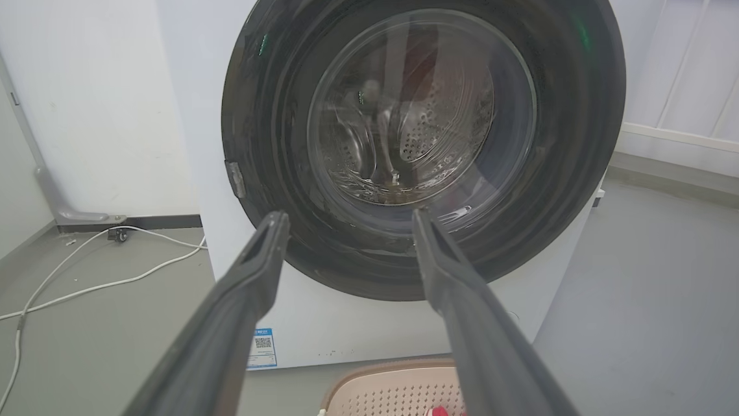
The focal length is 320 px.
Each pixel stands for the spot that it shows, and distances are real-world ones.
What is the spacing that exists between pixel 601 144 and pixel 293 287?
49.5 centimetres

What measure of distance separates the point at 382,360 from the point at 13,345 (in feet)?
2.78

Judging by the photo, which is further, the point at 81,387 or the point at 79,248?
the point at 79,248

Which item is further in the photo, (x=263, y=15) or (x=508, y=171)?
(x=508, y=171)

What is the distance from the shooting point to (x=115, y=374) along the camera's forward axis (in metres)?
0.63

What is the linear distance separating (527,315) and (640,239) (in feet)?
2.50

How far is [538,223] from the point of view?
481mm

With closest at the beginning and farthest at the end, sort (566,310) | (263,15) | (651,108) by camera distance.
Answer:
1. (263,15)
2. (566,310)
3. (651,108)

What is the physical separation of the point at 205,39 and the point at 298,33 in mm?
106

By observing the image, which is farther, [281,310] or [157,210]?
[157,210]

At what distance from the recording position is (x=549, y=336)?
0.74 meters

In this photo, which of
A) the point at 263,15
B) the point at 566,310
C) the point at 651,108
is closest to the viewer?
the point at 263,15

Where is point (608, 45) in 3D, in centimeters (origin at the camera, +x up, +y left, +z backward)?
(18.8, -27.6, -36.0)

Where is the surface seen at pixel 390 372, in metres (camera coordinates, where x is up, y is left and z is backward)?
(-0.256, -0.032, -0.502)

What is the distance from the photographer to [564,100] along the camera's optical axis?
404 millimetres

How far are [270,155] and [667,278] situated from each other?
1150mm

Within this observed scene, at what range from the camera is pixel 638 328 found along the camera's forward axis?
76.3 cm

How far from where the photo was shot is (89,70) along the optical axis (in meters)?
0.82

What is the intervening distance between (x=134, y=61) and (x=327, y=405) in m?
0.98

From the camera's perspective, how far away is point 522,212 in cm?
47.9

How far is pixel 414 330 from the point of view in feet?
2.03

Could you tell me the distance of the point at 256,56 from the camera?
334 millimetres

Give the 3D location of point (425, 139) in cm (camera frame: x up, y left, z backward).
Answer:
(10.4, -8.4, -48.2)
